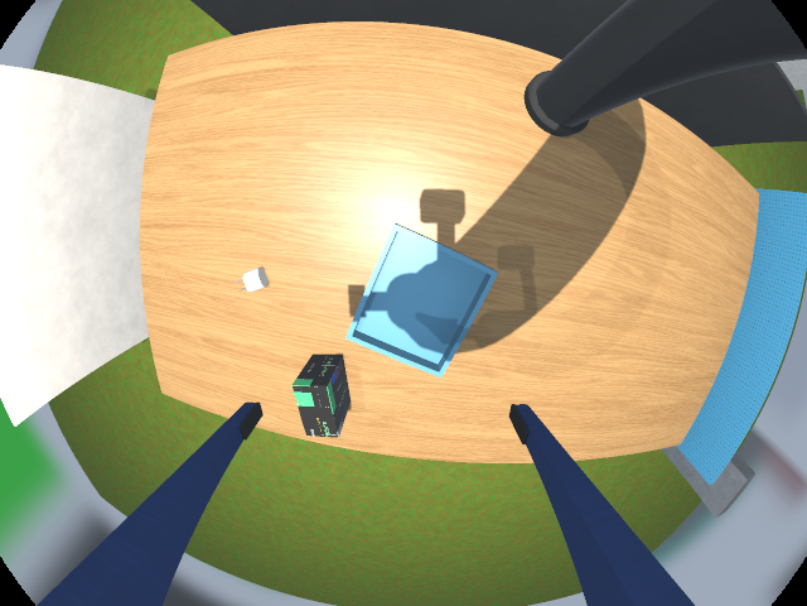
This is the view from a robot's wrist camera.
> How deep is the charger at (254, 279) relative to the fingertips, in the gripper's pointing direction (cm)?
Still 24.2 centimeters.
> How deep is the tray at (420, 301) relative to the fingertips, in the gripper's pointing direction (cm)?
Still 25.5 centimeters.
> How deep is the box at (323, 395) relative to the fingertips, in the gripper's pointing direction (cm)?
Still 18.0 centimeters.
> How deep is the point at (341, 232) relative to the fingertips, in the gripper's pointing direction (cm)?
Still 25.9 centimeters.
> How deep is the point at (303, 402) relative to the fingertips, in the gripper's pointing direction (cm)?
Still 18.1 centimeters.
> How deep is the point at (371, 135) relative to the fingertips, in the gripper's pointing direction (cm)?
Still 25.5 centimeters.
